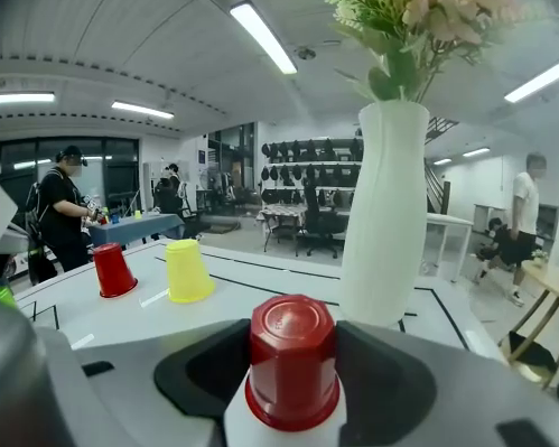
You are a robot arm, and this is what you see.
Between the spot at pixel <152, 164> and the gripped red cup located at <291, 360>, the lens is nearest to the gripped red cup located at <291, 360>.
The distance of the spot at pixel <182, 136> from the gripped red cup located at <291, 360> is about 609 centimetres.
The scene depth at the spot at pixel <305, 234> is 277 centimetres.
The actual distance between the spot at pixel <152, 164> and the spot at pixel <332, 239> is close to 461 centimetres.
